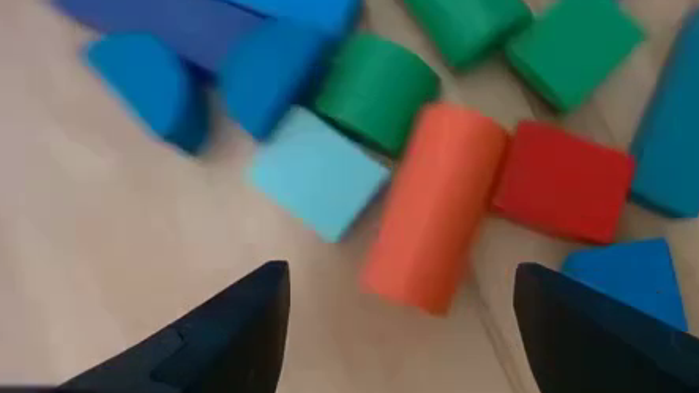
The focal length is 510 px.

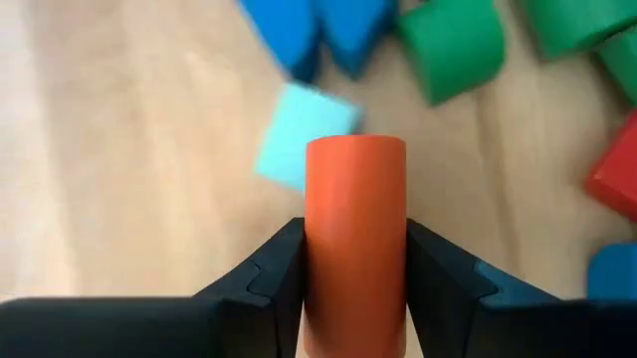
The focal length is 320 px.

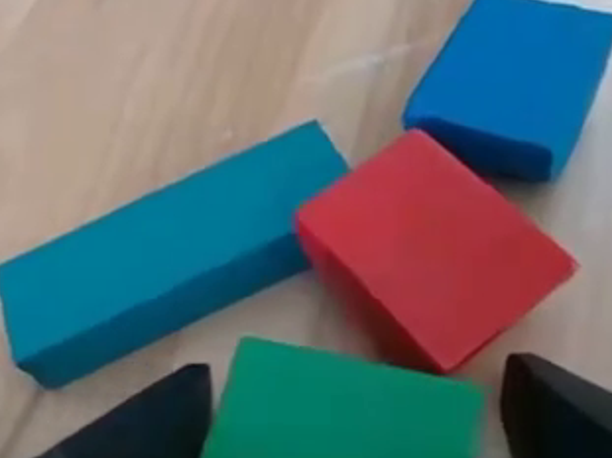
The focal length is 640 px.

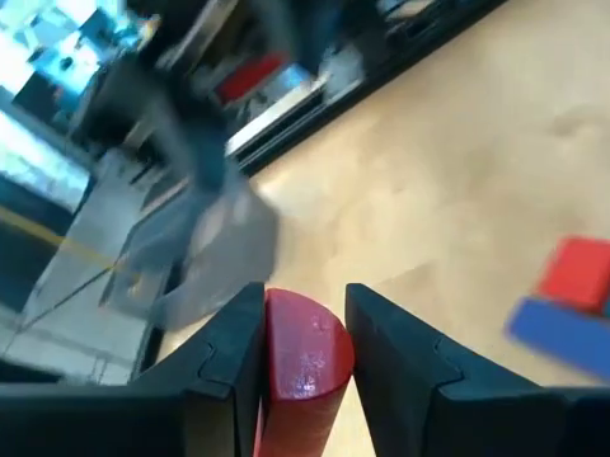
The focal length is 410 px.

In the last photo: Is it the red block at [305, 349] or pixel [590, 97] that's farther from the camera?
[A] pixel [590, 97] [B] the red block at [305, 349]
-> A
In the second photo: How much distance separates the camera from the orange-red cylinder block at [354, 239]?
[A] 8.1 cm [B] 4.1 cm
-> A
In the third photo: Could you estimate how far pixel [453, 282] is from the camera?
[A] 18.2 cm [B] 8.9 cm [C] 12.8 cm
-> B
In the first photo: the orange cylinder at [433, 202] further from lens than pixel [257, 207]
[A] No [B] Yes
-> A
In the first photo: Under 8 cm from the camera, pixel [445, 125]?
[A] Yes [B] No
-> B
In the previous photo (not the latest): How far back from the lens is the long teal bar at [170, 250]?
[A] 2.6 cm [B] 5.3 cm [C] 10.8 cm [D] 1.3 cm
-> C
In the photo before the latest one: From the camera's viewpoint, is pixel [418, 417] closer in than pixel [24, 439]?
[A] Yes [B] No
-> A
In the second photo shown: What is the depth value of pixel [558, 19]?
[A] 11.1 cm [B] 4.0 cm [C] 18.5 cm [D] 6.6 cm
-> A
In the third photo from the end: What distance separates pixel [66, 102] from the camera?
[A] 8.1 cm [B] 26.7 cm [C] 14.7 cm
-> C
